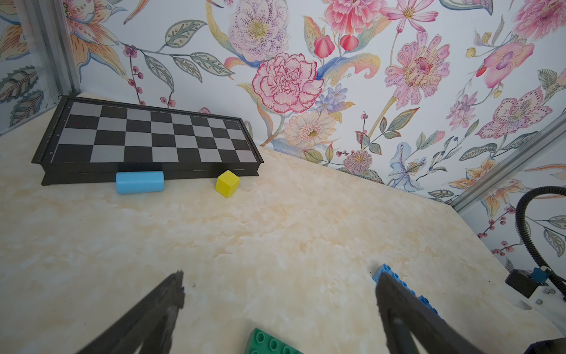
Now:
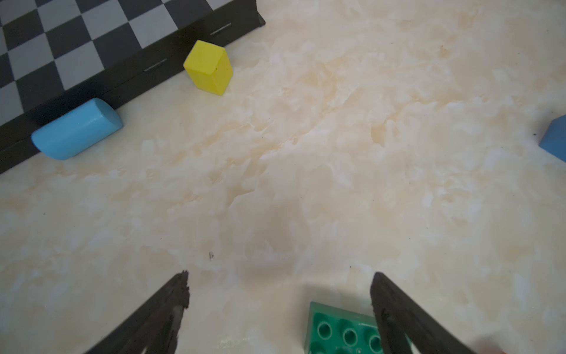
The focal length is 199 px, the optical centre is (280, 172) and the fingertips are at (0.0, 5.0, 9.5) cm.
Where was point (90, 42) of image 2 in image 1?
[175, 147]
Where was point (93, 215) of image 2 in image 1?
[119, 234]
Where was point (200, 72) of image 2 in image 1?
[225, 183]
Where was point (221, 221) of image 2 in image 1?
[206, 265]
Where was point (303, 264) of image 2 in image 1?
[250, 307]
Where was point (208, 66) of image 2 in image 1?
[230, 182]
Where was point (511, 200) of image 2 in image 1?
[360, 301]
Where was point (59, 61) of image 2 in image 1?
[154, 148]
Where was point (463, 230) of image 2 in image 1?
[337, 310]
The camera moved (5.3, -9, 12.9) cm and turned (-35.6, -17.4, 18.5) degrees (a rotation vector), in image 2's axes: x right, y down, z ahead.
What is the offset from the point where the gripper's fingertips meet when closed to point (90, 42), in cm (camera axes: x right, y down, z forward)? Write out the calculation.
Match in image 1: (175, 147)
Lens distortion: small
With the camera's turn undone = (175, 147) rotated by (35.6, 17.4, -18.5) degrees = (204, 40)
Disparity in x = 204 − 90 = 114 px
Pixels from centre = 204 − 280 = -76 px
Depth = (focal length × move right − pixels from centre × move ahead) / disparity = (199 × 5.3 − (-76) × 12.9) / 114 = (1054.7 − (-980.4)) / 114 = 2035.1 / 114 = 17.9 cm
Right of the camera ≈ -17.2 cm
Down from the camera ≈ -11.1 cm
From the fingertips = (right, down, depth) − fingertips = (-17.2, -11.1, 17.9) − (0.0, 5.0, 9.5) = (-17.2, -16.1, 8.4) cm
Between the fingers? no
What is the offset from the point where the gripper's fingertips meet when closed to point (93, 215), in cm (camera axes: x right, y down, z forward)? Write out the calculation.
Match in image 1: (119, 234)
Lens distortion: small
With the camera's turn undone = (119, 234) rotated by (35.6, 17.4, -18.5) degrees = (210, 139)
Disparity in x = 210 − 93 = 117 px
Pixels from centre = 210 − 280 = -70 px
Depth = (focal length × move right − pixels from centre × move ahead) / disparity = (199 × 5.3 − (-70) × 12.9) / 117 = (1054.7 − (-903)) / 117 = 1957.7 / 117 = 16.7 cm
Right of the camera ≈ -15.7 cm
Down from the camera ≈ 3.3 cm
From the fingertips = (right, down, depth) − fingertips = (-15.7, 3.3, 16.7) − (0.0, 5.0, 9.5) = (-15.7, -1.7, 7.2) cm
Between the fingers? no
